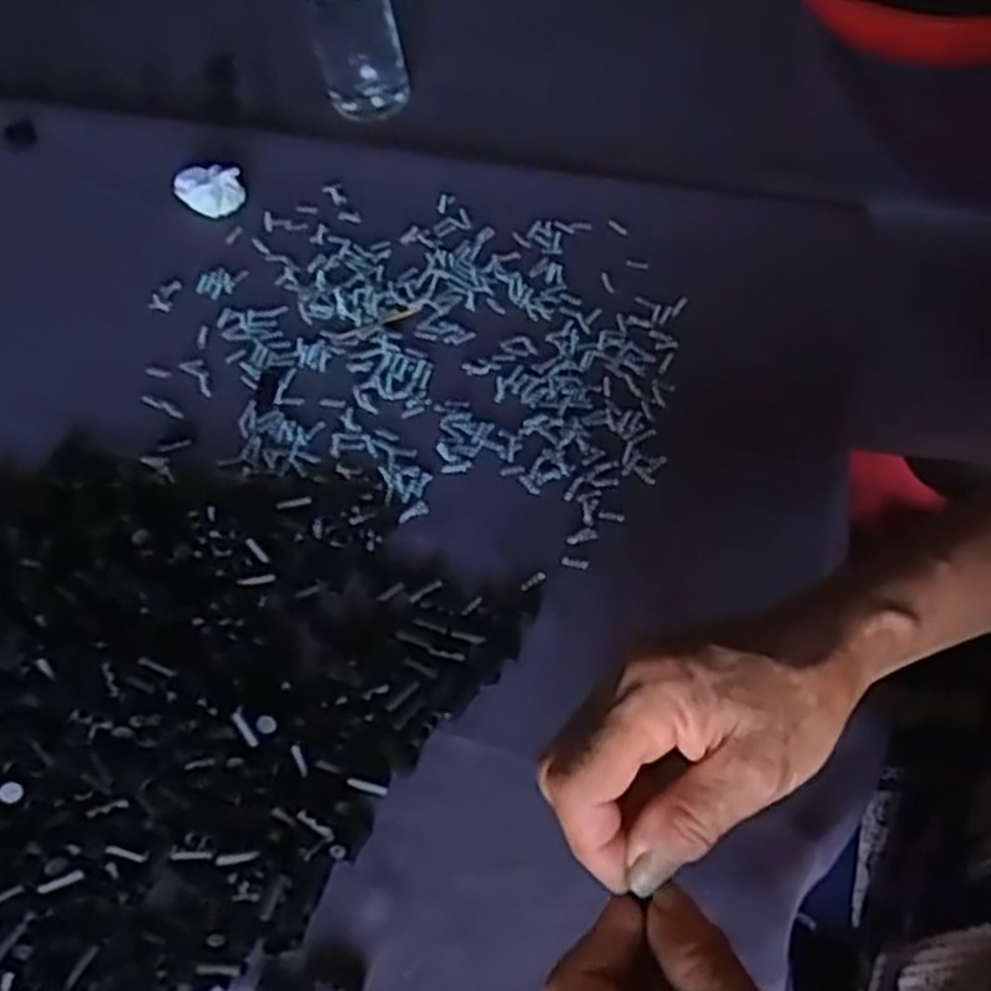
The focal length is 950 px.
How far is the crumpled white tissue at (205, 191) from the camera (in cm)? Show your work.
Edge pixels: (173, 191), (246, 191)
True size: about 4.7 cm
Size in pixels = 246 - 173 = 73 px
Depth = focal length * true size / size in pixels = 950 * 4.7 / 73 = 61.2 cm
